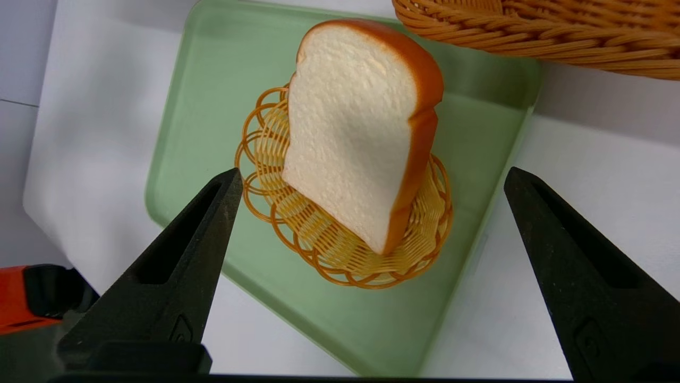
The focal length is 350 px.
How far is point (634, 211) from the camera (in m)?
0.196
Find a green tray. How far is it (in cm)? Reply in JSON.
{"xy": [372, 326], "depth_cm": 27.5}
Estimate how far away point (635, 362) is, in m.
0.061
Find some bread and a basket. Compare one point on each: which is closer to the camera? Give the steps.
Bread: pixel (367, 83), depth: about 18.8 cm
Basket: pixel (329, 246), depth: about 25.4 cm
Comparison: 18.8 < 25.4
Closer: bread
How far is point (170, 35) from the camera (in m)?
0.437
